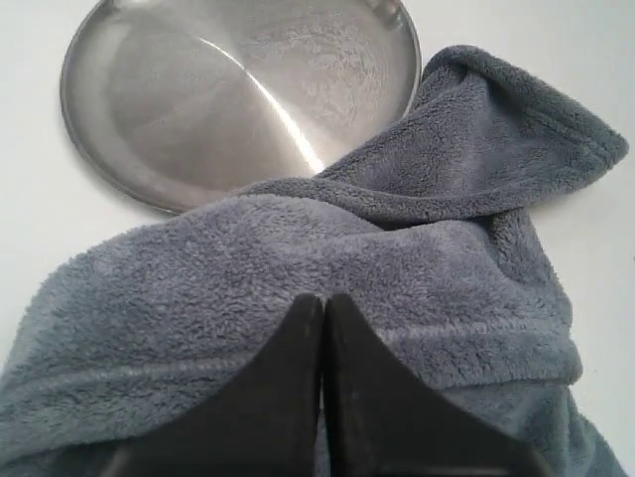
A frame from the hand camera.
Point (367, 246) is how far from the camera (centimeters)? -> 18.9 centimeters.
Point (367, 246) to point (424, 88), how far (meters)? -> 0.183 meters.
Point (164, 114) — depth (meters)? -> 0.353 meters.
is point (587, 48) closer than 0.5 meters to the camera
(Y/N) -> Y.
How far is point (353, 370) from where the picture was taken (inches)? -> 3.2 inches.
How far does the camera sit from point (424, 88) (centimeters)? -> 33.3 centimeters.
